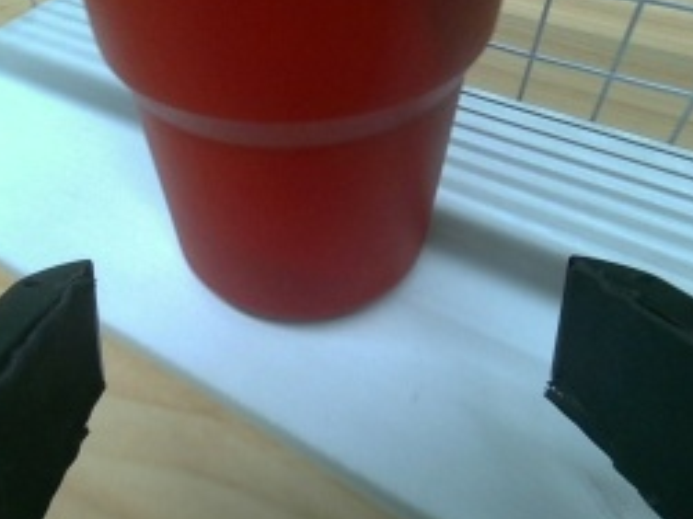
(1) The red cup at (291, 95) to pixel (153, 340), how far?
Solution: ~8.8 cm
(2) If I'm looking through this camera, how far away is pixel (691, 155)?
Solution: Pixel (691, 155) sits about 21.2 cm away.
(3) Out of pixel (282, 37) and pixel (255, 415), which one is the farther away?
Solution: It's pixel (255, 415).
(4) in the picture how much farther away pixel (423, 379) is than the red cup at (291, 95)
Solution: The gap is 5.5 cm.
